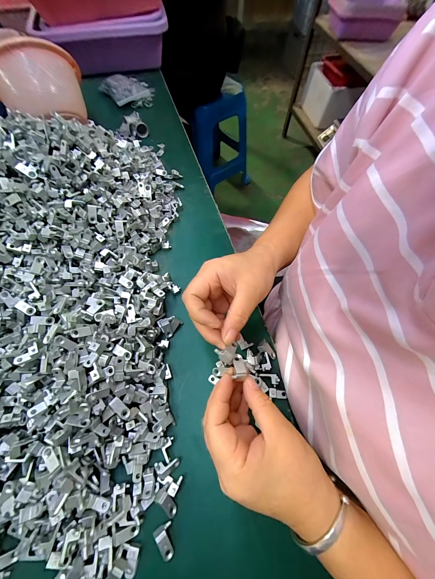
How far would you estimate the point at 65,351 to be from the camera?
0.811 ft

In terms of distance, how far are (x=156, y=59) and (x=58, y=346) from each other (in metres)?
0.70

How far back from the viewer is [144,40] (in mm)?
515

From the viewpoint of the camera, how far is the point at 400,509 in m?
0.13

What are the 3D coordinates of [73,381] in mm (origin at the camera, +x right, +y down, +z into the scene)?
(-138, 89, 223)

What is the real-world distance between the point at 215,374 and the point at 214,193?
122.5cm

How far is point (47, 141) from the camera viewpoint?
0.29 metres

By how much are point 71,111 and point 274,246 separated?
46.0cm

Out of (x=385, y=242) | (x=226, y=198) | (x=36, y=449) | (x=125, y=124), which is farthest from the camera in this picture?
(x=226, y=198)

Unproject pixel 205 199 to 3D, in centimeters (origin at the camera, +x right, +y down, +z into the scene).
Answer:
(-2.2, -15.9, 41.1)

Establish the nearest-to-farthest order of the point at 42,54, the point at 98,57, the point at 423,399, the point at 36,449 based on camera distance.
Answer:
1. the point at 423,399
2. the point at 36,449
3. the point at 42,54
4. the point at 98,57

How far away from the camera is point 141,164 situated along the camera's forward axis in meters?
0.40

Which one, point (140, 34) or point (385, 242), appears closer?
point (385, 242)

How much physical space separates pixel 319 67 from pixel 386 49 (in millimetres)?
303

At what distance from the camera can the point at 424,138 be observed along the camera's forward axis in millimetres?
140

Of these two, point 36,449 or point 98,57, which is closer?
point 36,449

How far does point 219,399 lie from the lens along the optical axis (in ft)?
0.62

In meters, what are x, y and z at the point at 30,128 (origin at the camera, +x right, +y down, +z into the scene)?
(-0.241, -0.208, 0.300)

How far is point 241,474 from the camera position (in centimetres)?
15.9

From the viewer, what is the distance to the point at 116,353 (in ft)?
0.83

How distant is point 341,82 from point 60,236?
1424 mm

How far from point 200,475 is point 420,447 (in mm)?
198

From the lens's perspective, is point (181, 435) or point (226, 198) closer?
point (181, 435)
